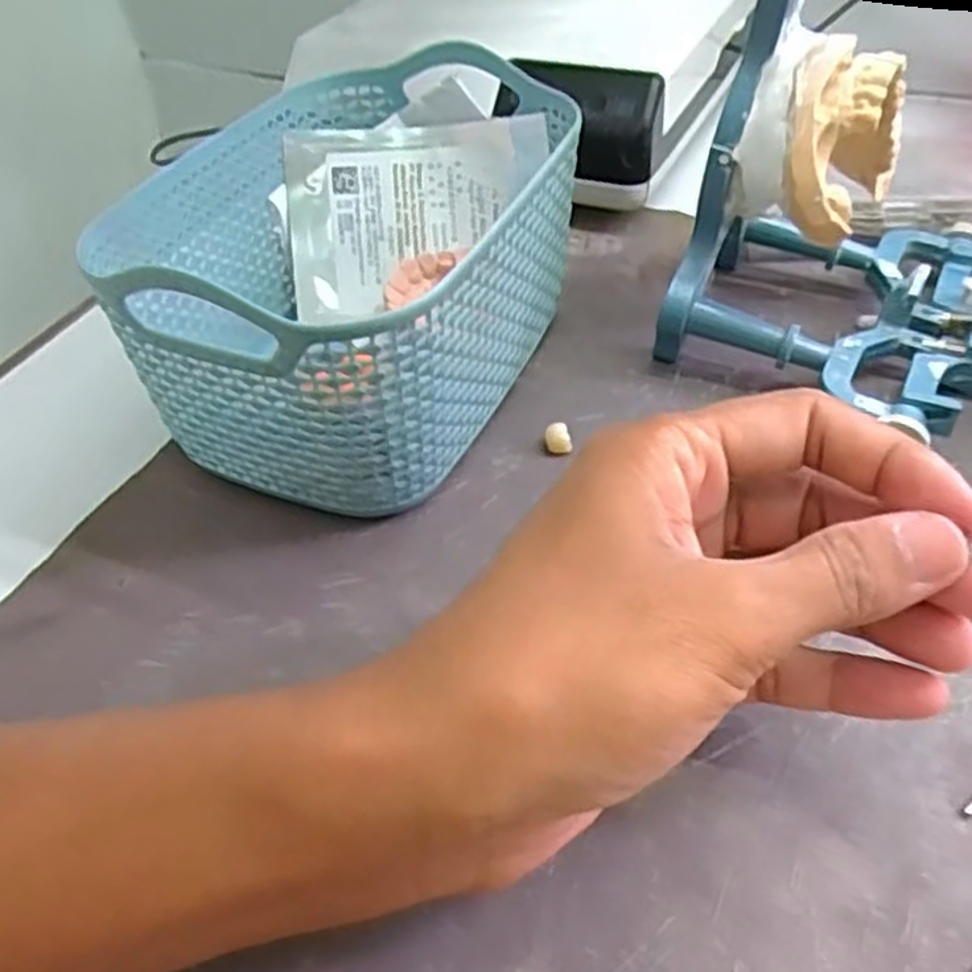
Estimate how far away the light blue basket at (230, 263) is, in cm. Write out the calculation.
Edge pixels: (75, 257), (566, 257)
Actual span ≈ 17.4 cm
Span in pixels = 566 − 75 = 491 px
Focal length ≈ 870 px
Depth = focal length × actual span / span in pixels = 870 × 17.4 / 491 = 30.8 cm
